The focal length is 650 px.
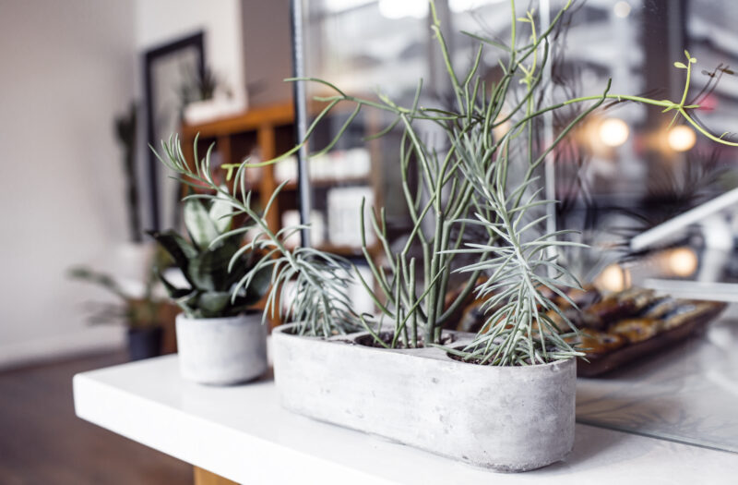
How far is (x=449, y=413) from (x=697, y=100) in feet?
1.33

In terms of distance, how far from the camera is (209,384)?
0.85 meters

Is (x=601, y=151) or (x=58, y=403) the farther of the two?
(x=58, y=403)

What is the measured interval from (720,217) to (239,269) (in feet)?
2.03

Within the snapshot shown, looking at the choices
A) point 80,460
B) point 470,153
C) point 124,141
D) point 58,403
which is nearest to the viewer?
point 470,153

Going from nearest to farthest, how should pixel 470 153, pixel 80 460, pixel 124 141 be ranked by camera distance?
pixel 470 153 → pixel 80 460 → pixel 124 141

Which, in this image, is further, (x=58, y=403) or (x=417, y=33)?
(x=58, y=403)

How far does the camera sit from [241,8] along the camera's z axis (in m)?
4.33

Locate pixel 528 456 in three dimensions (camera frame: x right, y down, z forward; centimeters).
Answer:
(13, 17, 52)

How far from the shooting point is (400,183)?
107 cm

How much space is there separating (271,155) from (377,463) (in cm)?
354

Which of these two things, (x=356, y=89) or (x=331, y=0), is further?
(x=356, y=89)

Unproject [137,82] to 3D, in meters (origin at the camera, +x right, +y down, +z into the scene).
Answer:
(-1.82, -1.26, 5.13)

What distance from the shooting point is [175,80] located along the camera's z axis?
4863 millimetres

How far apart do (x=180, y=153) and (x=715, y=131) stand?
534 mm

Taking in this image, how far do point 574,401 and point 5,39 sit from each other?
4.87m

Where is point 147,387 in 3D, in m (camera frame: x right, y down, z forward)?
(-0.29, 0.19, 0.85)

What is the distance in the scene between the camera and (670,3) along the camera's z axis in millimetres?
684

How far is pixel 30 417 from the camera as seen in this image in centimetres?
324

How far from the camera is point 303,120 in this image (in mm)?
1087

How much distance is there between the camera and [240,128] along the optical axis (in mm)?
4133

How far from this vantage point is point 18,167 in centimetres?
447

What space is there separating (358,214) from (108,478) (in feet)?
5.11
